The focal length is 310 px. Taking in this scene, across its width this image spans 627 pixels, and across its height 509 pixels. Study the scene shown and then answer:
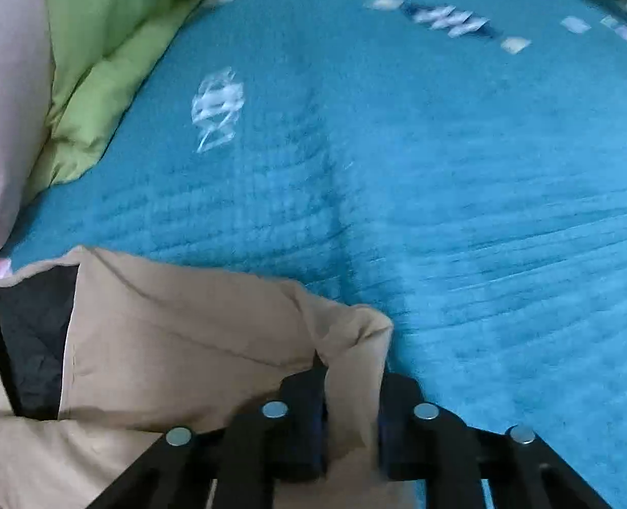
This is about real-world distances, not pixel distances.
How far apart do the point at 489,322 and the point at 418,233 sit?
0.180 feet

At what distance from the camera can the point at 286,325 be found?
126 mm

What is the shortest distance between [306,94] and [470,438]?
21.4cm

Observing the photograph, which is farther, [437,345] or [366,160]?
[366,160]

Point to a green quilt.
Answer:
(111,43)

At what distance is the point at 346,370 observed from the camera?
3.79 inches

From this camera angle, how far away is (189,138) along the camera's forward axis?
0.654ft

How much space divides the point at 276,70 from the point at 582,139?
0.244m

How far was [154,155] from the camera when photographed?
0.199m

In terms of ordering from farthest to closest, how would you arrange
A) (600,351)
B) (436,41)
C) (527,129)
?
1. (436,41)
2. (527,129)
3. (600,351)

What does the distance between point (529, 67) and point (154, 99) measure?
1.100 ft

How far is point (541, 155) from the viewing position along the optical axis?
0.159 meters

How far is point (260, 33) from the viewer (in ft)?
0.828

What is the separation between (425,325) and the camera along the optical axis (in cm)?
13.0

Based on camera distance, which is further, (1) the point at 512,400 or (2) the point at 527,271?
(2) the point at 527,271

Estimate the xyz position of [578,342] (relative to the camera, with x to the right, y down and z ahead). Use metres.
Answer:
(0.132, 0.043, 0.113)

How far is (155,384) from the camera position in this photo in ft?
0.410

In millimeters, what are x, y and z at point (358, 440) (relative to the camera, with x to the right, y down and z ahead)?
(12, 54, 79)
